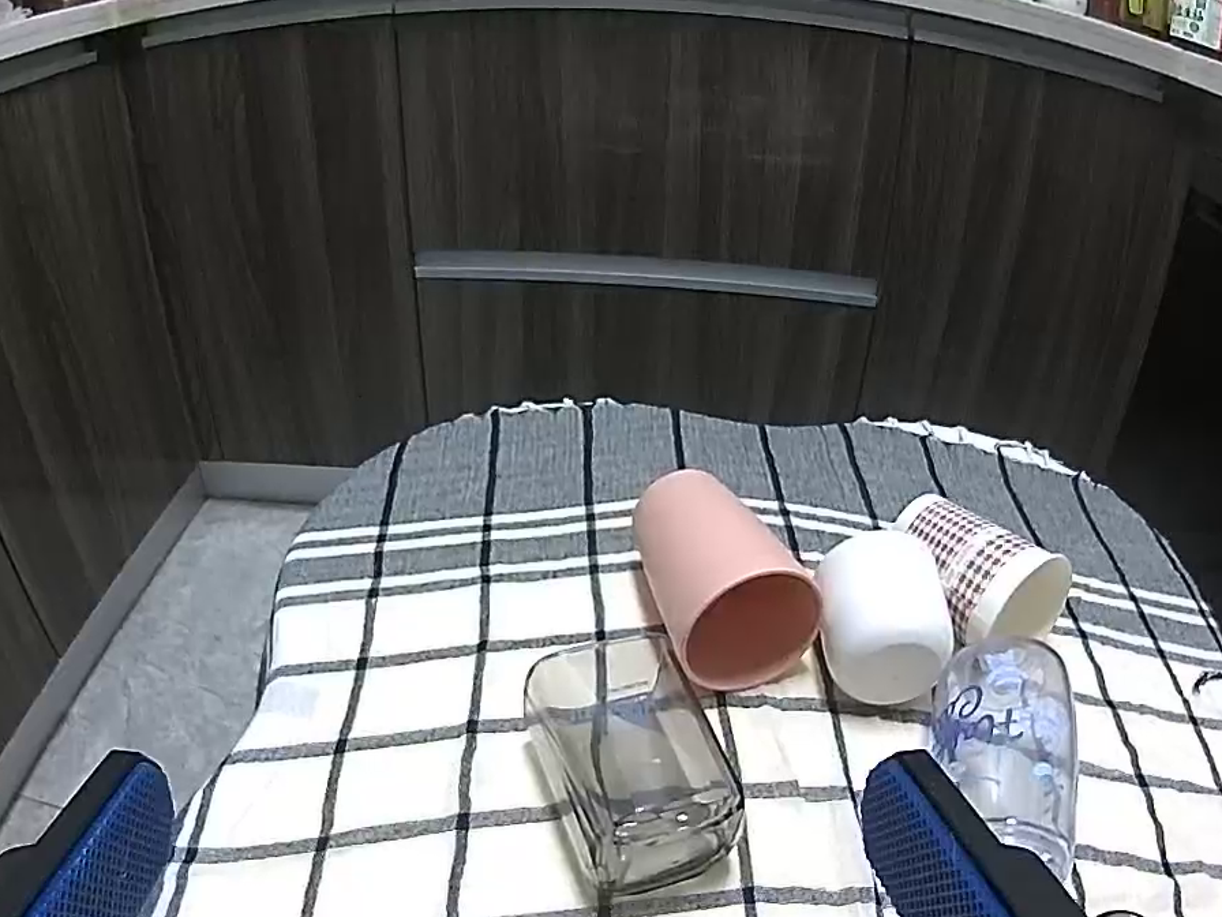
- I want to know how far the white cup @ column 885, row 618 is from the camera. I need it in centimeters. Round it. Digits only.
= 36
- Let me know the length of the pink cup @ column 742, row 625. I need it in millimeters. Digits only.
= 120
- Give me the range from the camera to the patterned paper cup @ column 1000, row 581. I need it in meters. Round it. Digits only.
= 0.37
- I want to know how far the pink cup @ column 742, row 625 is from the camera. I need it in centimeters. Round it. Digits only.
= 40
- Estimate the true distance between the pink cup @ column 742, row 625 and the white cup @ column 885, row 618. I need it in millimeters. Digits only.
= 74
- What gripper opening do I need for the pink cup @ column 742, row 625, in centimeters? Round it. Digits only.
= 7
